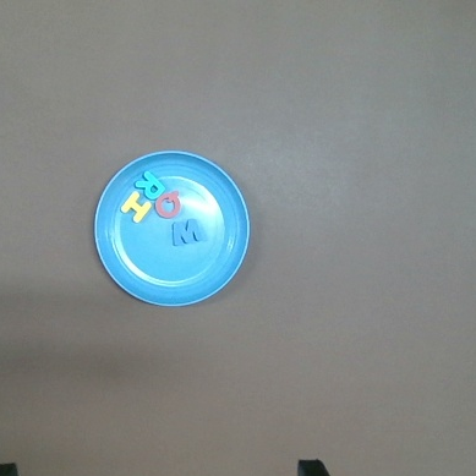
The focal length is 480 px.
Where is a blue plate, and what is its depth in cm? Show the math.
Location: (170, 213)
Opposite edges: (96, 228), (249, 228)
Apparent size = 249 - 96 = 153 px
Actual size: about 19.6 cm
Depth = focal length * actual size / apparent size = 480 * 19.6 / 153 = 61.5 cm
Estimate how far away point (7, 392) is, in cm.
65.8
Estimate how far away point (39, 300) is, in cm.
64.0
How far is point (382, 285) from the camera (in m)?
0.645
